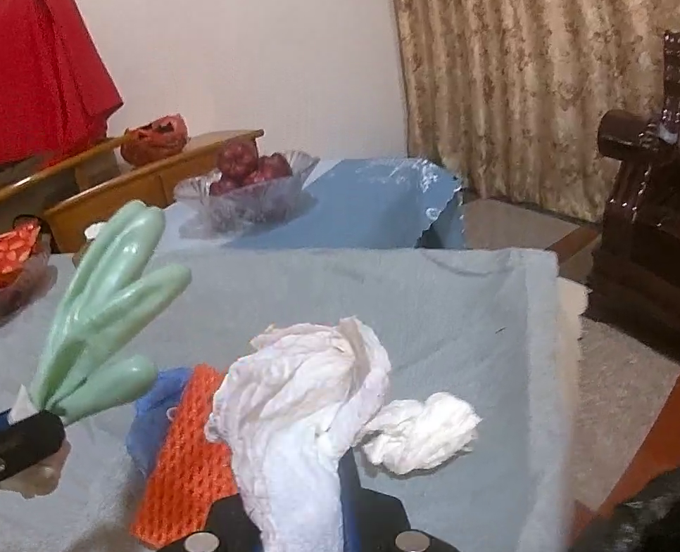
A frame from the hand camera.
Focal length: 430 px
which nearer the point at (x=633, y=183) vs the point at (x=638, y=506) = point at (x=638, y=506)
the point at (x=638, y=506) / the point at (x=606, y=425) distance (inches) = 33
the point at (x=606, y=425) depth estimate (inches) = 33
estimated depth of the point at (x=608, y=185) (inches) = 69
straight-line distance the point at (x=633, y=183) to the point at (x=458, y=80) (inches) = 56
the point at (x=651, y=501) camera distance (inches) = 7
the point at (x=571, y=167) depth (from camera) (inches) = 74
